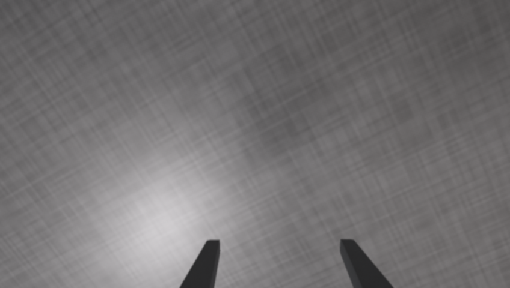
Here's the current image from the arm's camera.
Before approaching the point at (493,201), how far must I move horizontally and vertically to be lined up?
12.9 cm right, then 0.0 cm up
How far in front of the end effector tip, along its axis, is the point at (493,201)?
4.7 cm
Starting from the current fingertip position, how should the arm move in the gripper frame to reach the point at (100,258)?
11.2 cm left, then 4.4 cm down, then 5.3 cm forward
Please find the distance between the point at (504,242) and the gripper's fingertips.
15.1 cm
